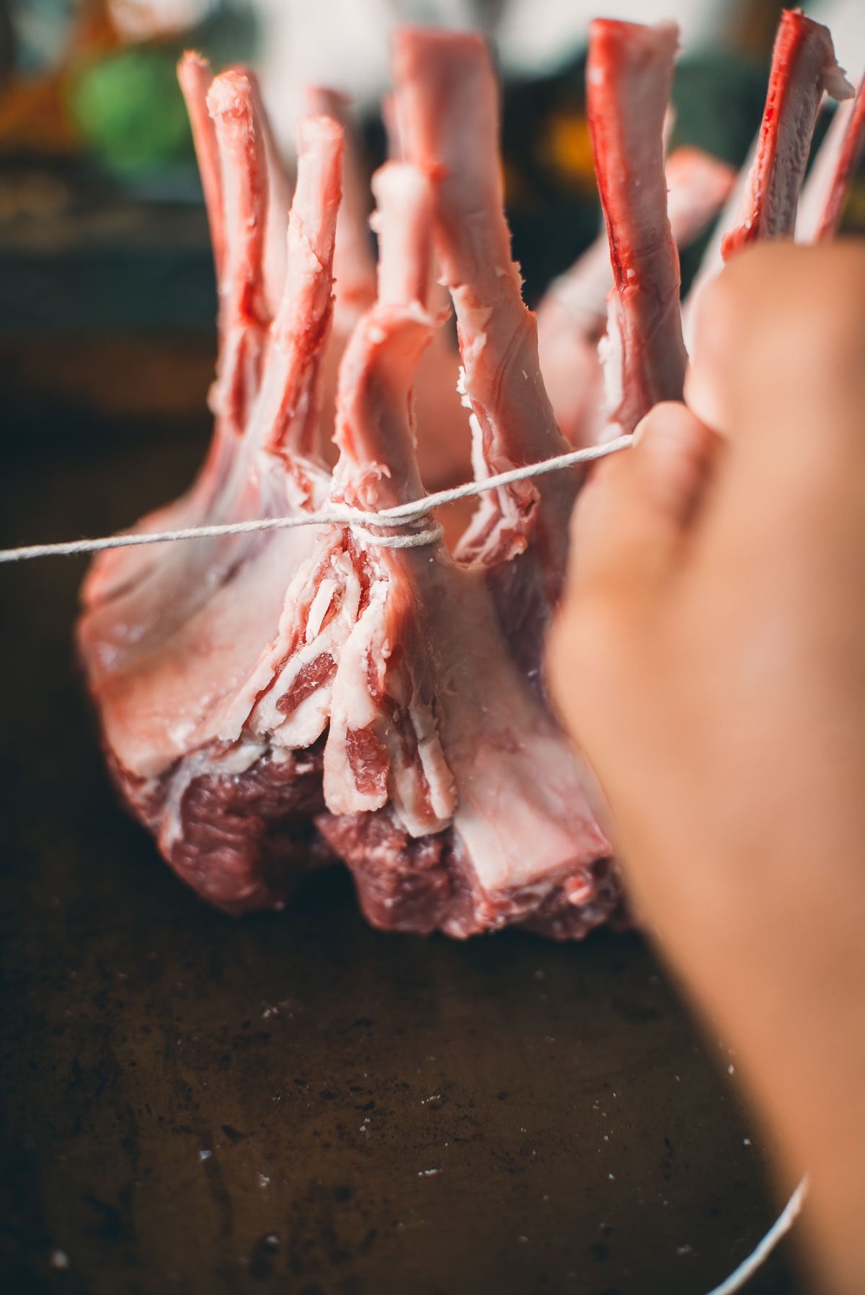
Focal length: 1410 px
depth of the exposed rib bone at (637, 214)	26.2 centimetres.
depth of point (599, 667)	22.6 centimetres.
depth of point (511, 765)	29.2 centimetres.
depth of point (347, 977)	30.3 centimetres.
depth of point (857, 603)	21.3 centimetres.
